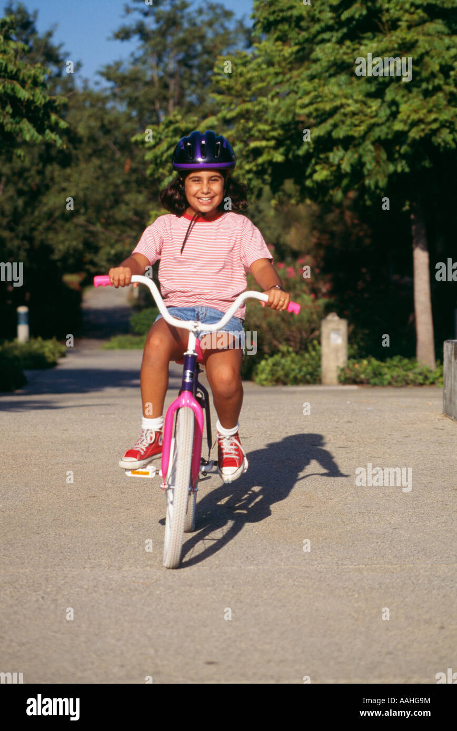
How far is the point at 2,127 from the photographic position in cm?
1269

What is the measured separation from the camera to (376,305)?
1783 cm

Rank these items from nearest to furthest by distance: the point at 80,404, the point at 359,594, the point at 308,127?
the point at 359,594 → the point at 80,404 → the point at 308,127

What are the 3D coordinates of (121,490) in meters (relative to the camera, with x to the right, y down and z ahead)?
(-0.69, 0.81, 5.79)

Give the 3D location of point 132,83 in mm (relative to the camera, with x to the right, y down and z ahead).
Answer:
(-3606, -10600, 33656)

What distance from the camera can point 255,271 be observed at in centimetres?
461

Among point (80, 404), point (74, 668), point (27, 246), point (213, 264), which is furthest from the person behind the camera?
point (27, 246)

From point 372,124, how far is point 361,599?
32.2ft

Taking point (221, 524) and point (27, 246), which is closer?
point (221, 524)

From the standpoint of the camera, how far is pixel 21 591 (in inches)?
152

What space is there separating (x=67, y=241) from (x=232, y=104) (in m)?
17.4

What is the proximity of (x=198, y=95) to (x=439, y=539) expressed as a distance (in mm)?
31358

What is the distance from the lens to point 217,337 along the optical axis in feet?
14.6

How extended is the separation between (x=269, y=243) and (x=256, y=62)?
4164mm

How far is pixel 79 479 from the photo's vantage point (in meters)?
6.05

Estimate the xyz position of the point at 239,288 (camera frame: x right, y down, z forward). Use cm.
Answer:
(6, -40, 464)

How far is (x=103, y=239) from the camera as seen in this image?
33719mm

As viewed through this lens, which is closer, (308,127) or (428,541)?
(428,541)

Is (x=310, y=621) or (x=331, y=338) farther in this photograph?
(x=331, y=338)

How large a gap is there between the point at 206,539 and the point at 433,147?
32.6ft

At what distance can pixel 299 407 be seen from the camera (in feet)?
31.4

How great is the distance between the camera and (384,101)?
12.5 meters

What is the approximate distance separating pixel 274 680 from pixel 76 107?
35609 mm
